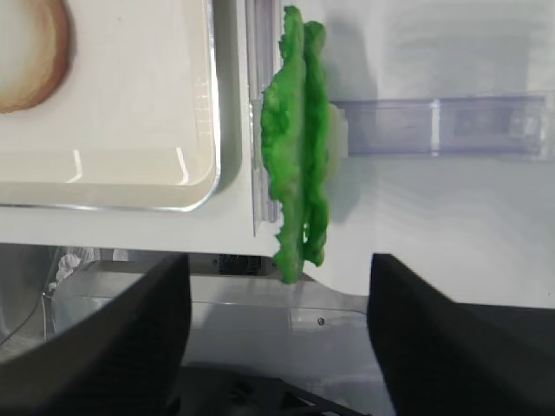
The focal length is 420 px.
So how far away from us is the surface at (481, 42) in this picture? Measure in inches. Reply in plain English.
In this image, the depth of the surface at (481, 42) is roughly 9.4 in.
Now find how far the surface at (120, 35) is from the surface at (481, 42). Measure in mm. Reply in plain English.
A string stretched from the surface at (481, 42) to the surface at (120, 35) would measure 214 mm.
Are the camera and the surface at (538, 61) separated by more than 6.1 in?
Yep.
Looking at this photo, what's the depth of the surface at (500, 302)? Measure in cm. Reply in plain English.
The surface at (500, 302) is at a depth of 27.7 cm.
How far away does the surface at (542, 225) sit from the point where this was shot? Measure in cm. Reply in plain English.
The depth of the surface at (542, 225) is 25.9 cm.
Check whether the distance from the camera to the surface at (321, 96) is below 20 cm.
Yep.
